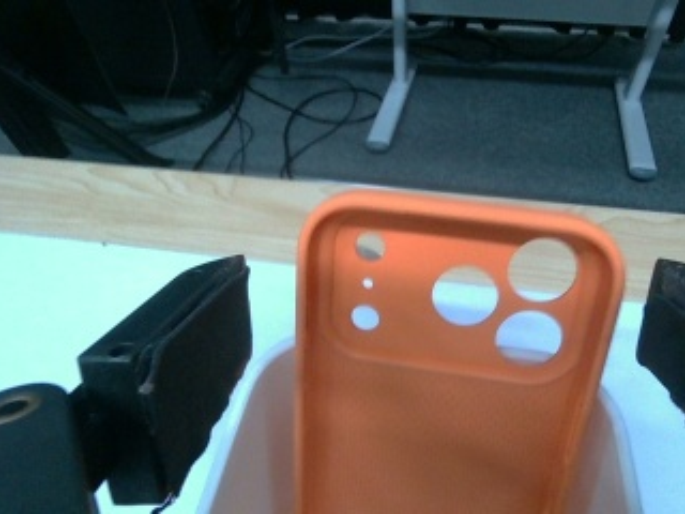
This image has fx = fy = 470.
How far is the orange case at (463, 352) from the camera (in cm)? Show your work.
Real size: about 7.8 cm
Endpoints: (296, 352), (606, 352)
Apparent size = 606 - 296 = 310 px
Distance from the camera = focal length * real size / apparent size = 470 * 7.8 / 310 = 11.8 cm
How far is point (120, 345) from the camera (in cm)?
6.3
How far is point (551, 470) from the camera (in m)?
0.13
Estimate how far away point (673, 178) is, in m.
1.28
